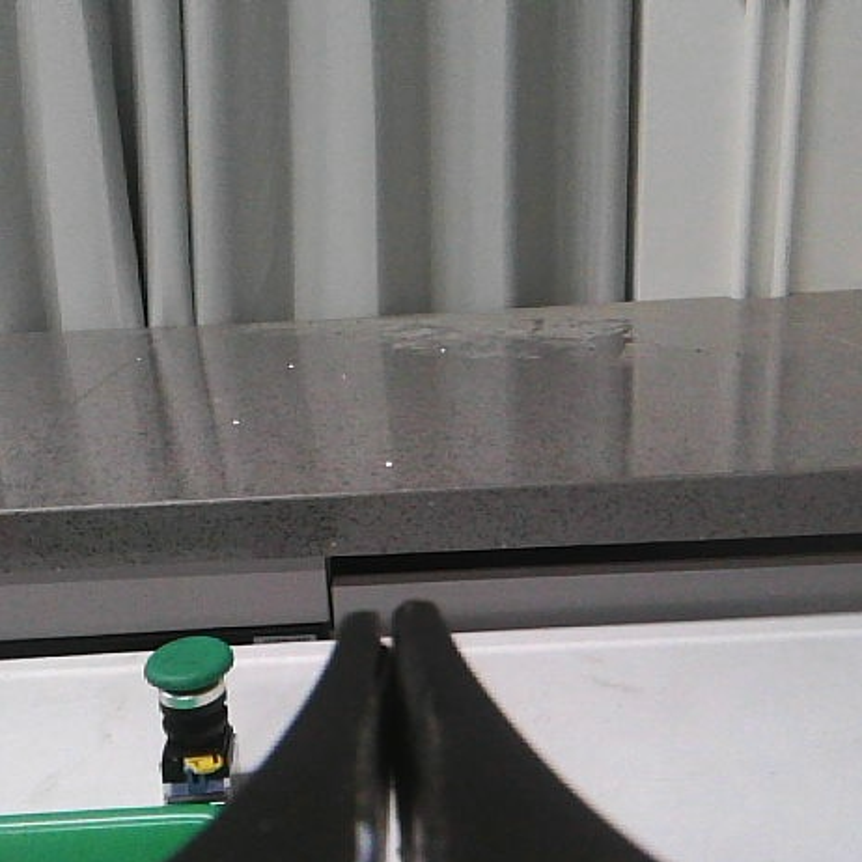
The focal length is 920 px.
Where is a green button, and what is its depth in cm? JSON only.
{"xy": [189, 663], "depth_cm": 40.2}
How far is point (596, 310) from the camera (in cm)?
109.3
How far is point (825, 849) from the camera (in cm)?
37.8
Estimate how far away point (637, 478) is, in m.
0.532
